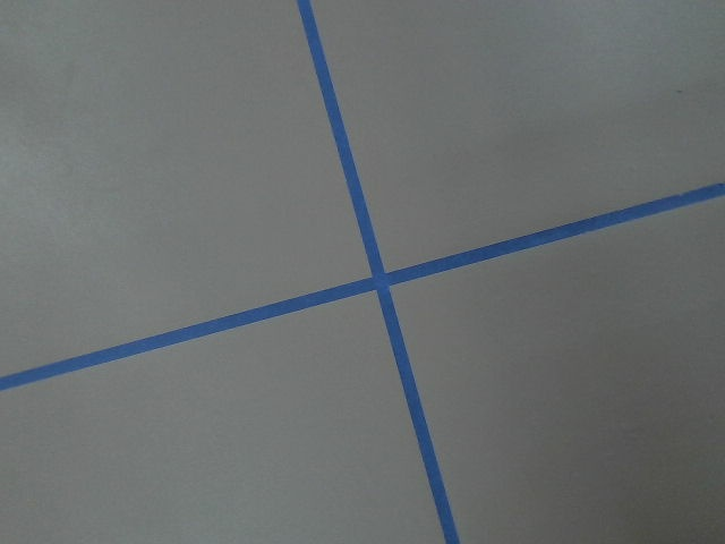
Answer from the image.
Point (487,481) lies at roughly 15.5 inches from the camera.
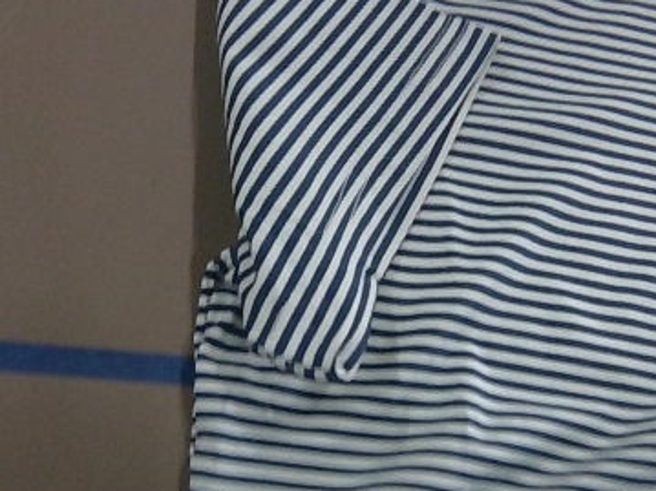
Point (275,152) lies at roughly 11.2 inches from the camera.
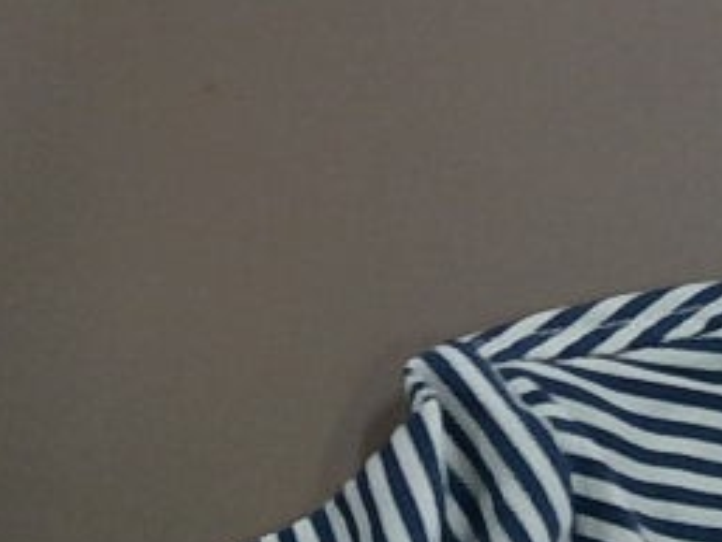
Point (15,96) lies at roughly 10.2 inches from the camera.
